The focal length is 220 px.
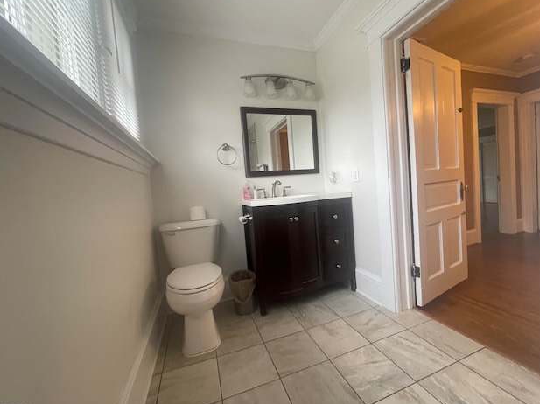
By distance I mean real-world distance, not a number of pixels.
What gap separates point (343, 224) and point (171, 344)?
156 cm

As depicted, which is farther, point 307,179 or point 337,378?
point 307,179

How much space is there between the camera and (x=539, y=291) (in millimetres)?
1674

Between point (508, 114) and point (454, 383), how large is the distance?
12.9ft

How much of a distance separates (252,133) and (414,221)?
1.51m

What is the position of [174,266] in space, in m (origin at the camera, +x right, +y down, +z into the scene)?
(-0.73, 0.49, 1.71)

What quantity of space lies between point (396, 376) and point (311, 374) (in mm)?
418

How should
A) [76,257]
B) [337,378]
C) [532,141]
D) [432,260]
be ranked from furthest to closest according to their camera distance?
[532,141]
[432,260]
[337,378]
[76,257]

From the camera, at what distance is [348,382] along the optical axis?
108 centimetres

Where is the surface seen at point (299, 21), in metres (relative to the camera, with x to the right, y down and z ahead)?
(0.26, -1.58, 1.88)

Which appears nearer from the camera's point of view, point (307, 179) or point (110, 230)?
point (110, 230)

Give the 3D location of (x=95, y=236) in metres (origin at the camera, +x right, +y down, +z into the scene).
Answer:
(-0.61, 0.12, 0.79)

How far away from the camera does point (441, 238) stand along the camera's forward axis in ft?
5.53

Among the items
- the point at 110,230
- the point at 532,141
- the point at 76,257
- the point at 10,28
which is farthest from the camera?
the point at 532,141

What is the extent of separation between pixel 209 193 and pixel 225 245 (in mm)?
496

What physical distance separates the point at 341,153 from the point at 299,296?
1.32 metres

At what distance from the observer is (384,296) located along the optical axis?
5.42ft

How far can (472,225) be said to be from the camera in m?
2.94

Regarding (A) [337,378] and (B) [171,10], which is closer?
(A) [337,378]

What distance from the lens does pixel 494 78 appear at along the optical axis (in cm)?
301

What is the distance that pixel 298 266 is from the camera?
1.76 metres

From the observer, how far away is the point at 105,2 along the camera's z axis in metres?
1.18

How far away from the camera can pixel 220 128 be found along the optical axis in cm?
198
